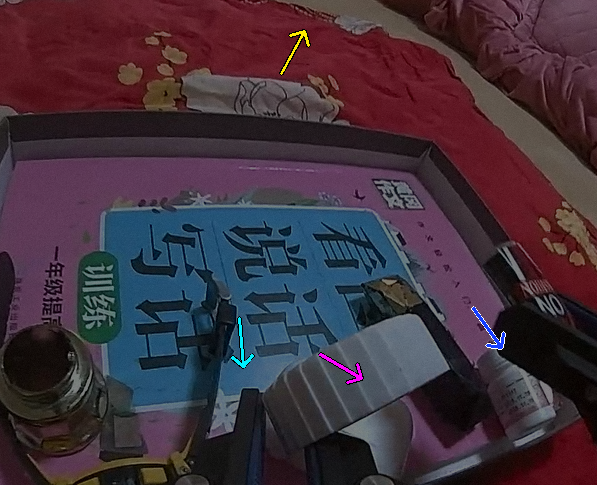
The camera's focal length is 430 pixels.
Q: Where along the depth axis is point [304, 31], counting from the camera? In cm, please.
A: It's roughly 52.4 centimeters from the lens.
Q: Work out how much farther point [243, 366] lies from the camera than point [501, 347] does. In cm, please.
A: It's 5.1 centimeters deeper.
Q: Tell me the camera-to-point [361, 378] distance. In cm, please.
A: Maybe 9.3 centimeters.
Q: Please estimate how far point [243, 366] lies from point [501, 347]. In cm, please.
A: Close to 10.3 centimeters.
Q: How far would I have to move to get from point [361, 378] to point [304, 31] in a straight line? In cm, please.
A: ~53.1 centimeters
